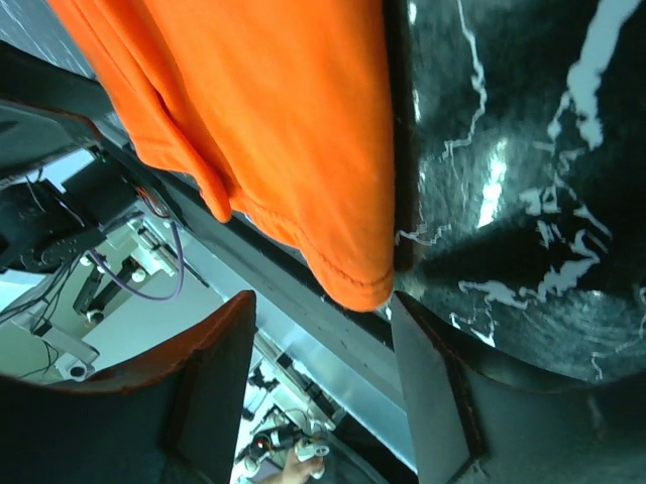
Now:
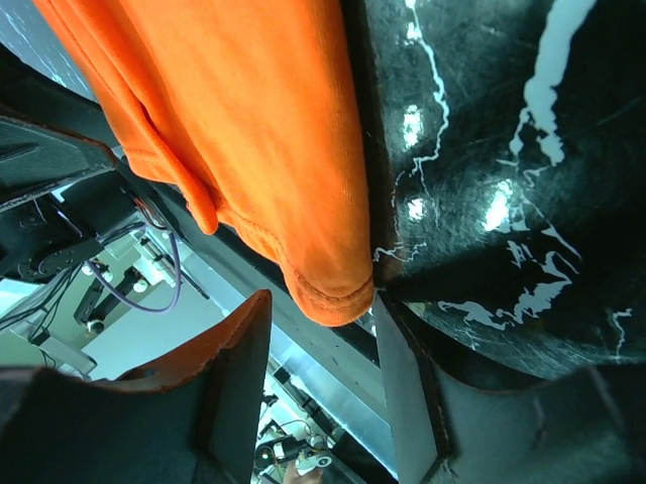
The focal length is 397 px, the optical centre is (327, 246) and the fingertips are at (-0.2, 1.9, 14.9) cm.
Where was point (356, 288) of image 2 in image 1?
[380, 273]
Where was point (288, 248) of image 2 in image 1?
[309, 233]
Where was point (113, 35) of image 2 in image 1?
[131, 24]
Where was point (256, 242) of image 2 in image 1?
[272, 229]
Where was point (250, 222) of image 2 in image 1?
[266, 209]
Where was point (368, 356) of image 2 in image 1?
[379, 338]
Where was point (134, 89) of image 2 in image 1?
[151, 78]
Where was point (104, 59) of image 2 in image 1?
[121, 48]
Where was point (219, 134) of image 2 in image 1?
[237, 122]
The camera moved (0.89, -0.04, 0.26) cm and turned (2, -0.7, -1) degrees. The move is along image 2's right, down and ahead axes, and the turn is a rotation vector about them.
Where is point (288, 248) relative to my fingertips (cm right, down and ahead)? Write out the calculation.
Match in image 1: (309, 233)
Lens distortion: small
With the camera's turn undone = (309, 233) rotated by (-2, 0.7, 1) degrees = (314, 247)
Shift in x = 314 - 288 = 26 px
Pixels from centre = 314 - 327 = -13 px
Depth = (focal length * move right - pixels from centre * move ahead) / shift = (397 * 0.89 - (-13) * 0.26) / 26 = (353.33 - (-3.38)) / 26 = 356.71 / 26 = 13.7 cm
Right of the camera = (x - centre x) * depth / focal length = (288 - 327) * 13.7 / 397 = -1.3 cm
Down from the camera = (y - centre y) * depth / focal length = (248 - 246) * 13.7 / 397 = 0.1 cm
From the fingertips = (right, down, depth) - fingertips = (-1.3, 0.1, 13.7) - (-0.2, 1.9, 14.9) = (-1.1, -1.8, -1.2) cm
Between the fingers? no
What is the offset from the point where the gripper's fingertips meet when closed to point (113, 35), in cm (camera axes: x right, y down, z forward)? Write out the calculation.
Match in image 1: (131, 24)
Lens distortion: small
With the camera's turn undone = (131, 24) rotated by (-2, 0.7, 1) degrees = (144, 40)
Shift in x = 144 - 113 = 31 px
Pixels from centre = 144 - 327 = -183 px
Depth = (focal length * move right - pixels from centre * move ahead) / shift = (397 * 0.89 - (-183) * 0.26) / 31 = (353.33 - (-47.58)) / 31 = 400.91 / 31 = 12.9 cm
Right of the camera ~ -7.1 cm
Down from the camera ~ -7.0 cm
From the fingertips = (right, down, depth) - fingertips = (-7.1, -7.0, 12.9) - (-0.2, 1.9, 14.9) = (-6.9, -8.9, -2.0) cm
Between the fingers? no
